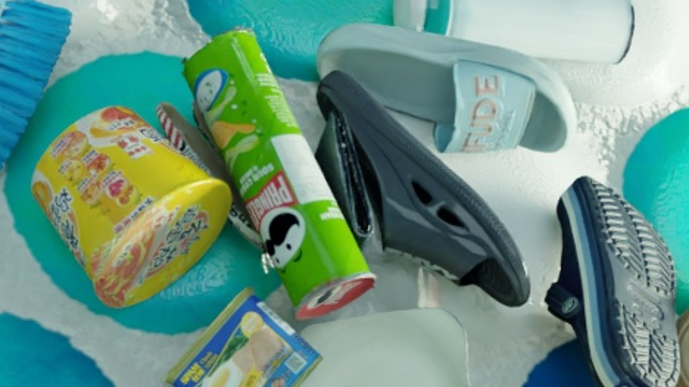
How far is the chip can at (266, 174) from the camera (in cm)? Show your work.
Edges: (207, 43), (340, 307)
Real size parallel to the image plane ≈ 24.0 cm
Apparent size = sqrt((340 - 207)^2 + (307 - 43)^2) = 296 px
Focal length ≈ 1350 px
Depth = focal length * real size / apparent size = 1350 * 24.0 / 296 = 109.5 cm
